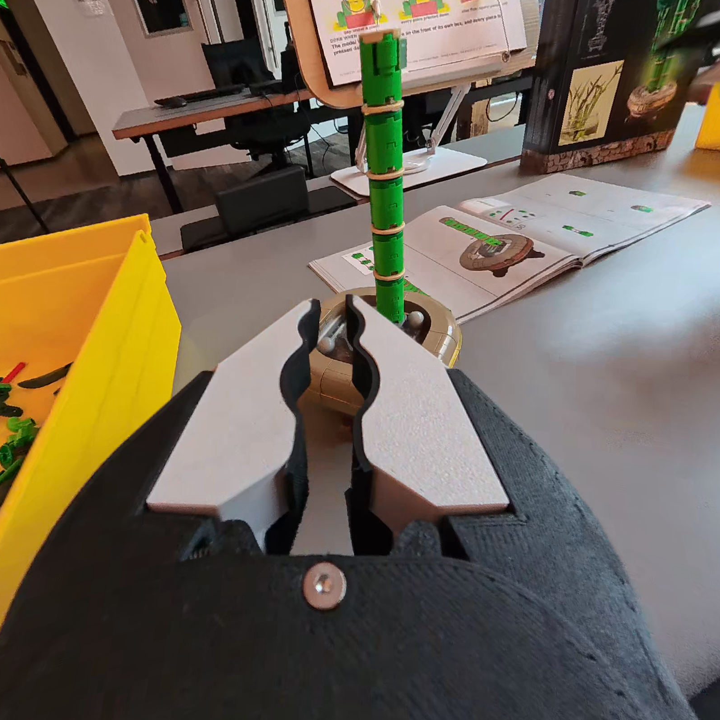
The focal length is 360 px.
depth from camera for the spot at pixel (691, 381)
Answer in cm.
23.4 cm.

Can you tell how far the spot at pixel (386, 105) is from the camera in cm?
13.9 cm.

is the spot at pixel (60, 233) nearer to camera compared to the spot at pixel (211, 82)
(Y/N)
Y.

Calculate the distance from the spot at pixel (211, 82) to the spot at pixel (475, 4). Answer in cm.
397.7 cm.

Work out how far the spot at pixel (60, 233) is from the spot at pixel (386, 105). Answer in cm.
26.6 cm.

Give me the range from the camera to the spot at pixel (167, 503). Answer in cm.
6.4 cm.

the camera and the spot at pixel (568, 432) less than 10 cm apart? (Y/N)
N.

